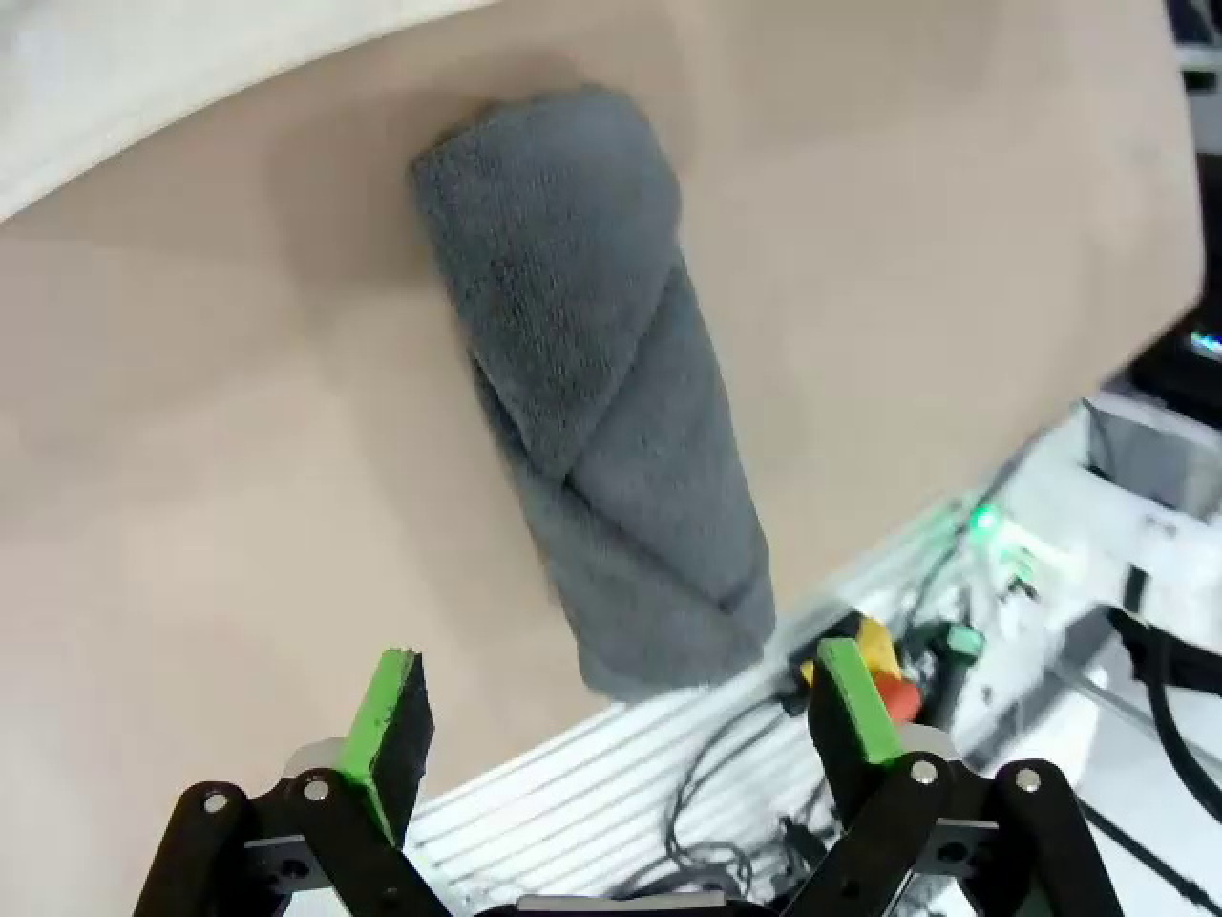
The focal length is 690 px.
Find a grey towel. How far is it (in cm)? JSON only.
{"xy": [594, 383], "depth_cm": 19.8}
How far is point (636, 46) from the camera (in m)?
0.23
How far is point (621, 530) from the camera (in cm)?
21.8
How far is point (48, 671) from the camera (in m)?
0.21
